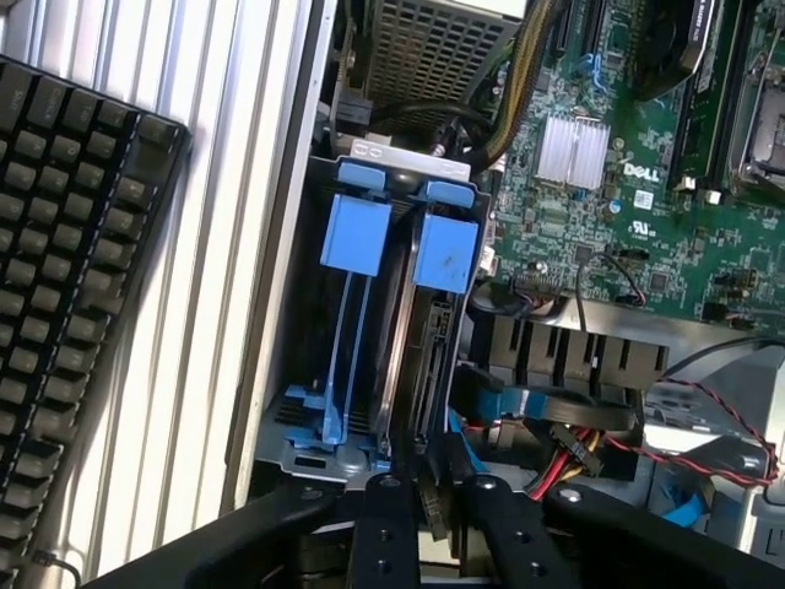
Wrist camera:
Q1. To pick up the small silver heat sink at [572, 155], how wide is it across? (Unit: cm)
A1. I'd estimate 4 centimeters.

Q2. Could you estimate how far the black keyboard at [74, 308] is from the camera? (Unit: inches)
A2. Close to 11 inches.

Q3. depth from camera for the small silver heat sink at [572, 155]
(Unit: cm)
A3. The camera is 32 centimeters from the small silver heat sink at [572, 155].

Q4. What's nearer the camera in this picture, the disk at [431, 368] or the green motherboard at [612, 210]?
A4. Pretty sure it's the disk.

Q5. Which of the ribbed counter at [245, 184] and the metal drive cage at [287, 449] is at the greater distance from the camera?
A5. The ribbed counter is the more distant one.

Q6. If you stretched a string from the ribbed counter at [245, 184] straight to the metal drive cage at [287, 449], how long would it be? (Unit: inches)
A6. The distance is about 8 inches.

